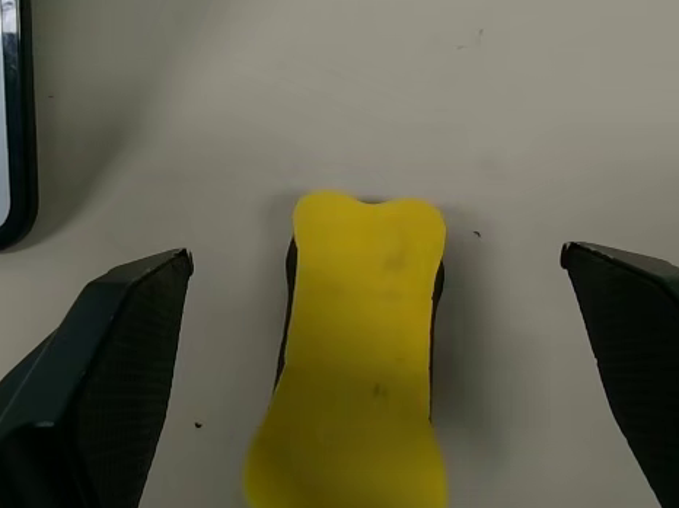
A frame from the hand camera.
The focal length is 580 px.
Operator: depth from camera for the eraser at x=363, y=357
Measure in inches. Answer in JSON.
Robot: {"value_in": 4.6}
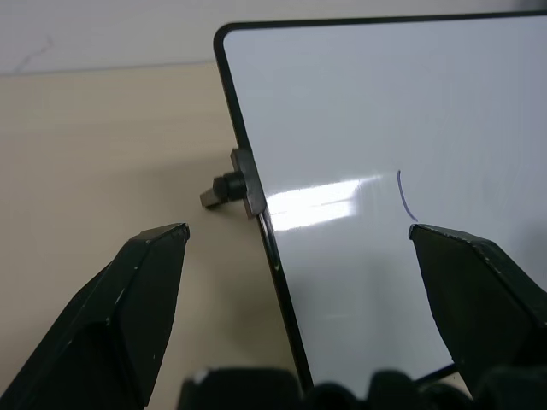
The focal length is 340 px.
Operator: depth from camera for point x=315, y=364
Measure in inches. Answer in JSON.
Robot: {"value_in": 5.9}
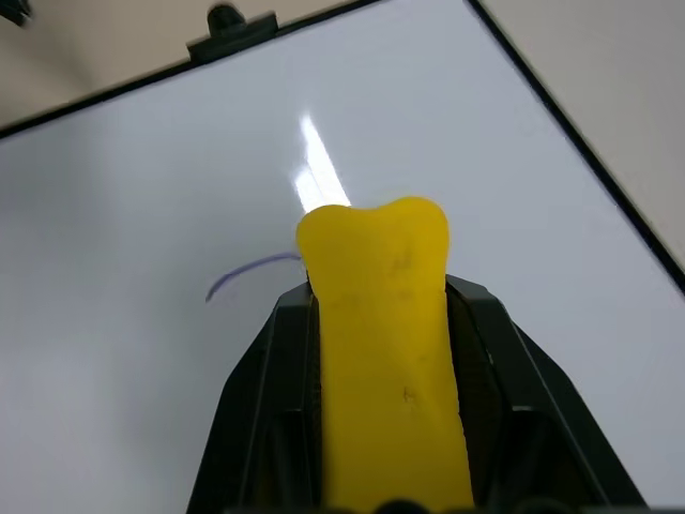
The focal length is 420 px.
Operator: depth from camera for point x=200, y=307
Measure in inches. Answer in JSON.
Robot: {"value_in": 4.9}
